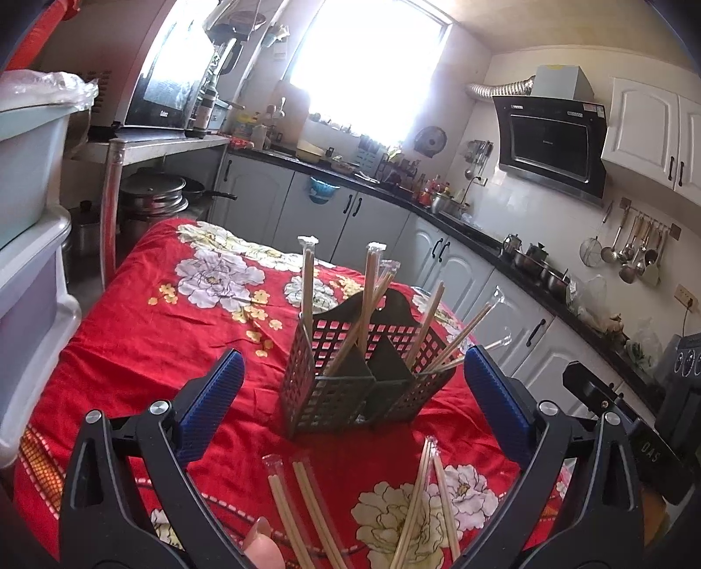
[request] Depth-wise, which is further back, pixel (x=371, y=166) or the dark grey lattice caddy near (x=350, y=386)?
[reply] Pixel (x=371, y=166).
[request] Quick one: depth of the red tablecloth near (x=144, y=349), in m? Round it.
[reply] Around 0.25 meters.
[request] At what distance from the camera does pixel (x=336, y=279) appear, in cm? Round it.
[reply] Around 59 centimeters.
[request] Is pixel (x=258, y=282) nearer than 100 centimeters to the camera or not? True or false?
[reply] True.
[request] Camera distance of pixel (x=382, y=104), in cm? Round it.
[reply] Around 189 centimeters.
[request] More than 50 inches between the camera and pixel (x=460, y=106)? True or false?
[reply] True.
